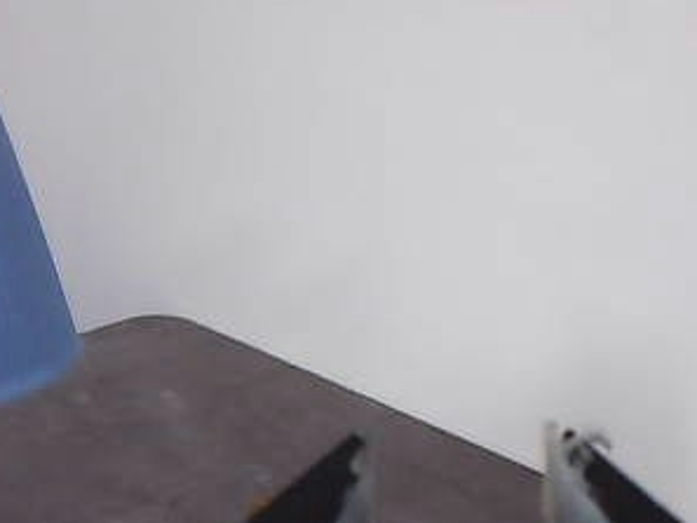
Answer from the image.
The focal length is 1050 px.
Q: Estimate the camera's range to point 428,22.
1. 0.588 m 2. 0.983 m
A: 2
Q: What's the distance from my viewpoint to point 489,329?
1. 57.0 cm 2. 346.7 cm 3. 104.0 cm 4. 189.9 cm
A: 3
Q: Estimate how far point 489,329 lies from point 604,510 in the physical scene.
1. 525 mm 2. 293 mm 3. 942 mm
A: 3
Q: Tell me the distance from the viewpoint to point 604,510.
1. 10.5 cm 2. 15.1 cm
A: 1
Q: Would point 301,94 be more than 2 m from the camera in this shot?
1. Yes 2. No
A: 2
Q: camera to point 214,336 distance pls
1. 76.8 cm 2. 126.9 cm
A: 2
